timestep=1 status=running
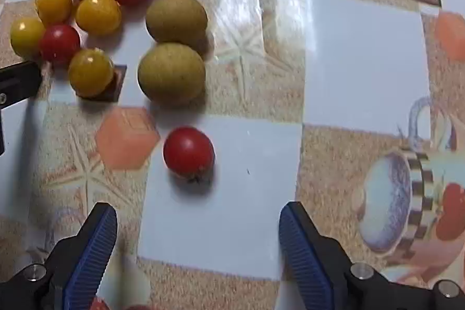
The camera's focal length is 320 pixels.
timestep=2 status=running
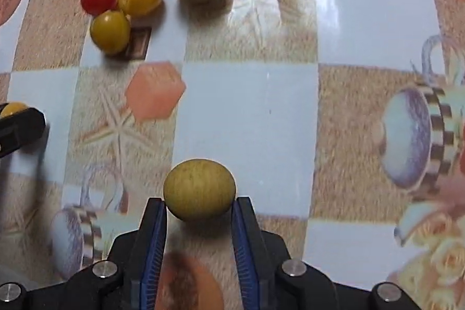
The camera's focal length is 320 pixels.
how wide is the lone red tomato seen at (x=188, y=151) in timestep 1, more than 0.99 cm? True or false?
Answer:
true
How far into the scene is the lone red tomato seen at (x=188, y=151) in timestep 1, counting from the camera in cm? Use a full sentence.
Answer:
The z-distance from the camera to the lone red tomato seen at (x=188, y=151) in timestep 1 is 12.0 cm.
